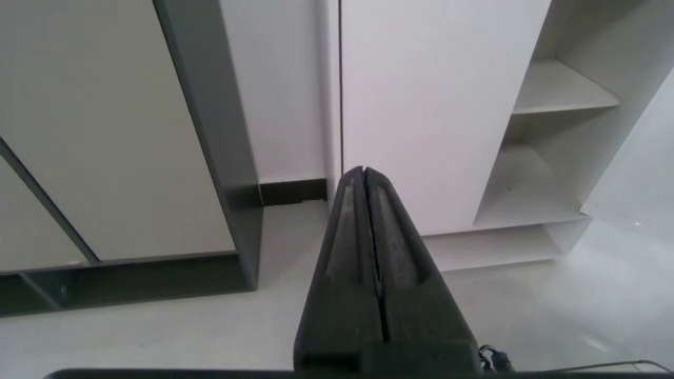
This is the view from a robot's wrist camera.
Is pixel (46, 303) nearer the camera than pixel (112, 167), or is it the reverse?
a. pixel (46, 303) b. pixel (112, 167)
b.
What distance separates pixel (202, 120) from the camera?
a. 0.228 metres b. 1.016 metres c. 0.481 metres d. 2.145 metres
c.
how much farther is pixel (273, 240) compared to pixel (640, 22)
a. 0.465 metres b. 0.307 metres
b.
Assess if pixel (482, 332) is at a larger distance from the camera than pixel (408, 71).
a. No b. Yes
b.
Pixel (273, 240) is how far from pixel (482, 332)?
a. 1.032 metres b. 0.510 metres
b.
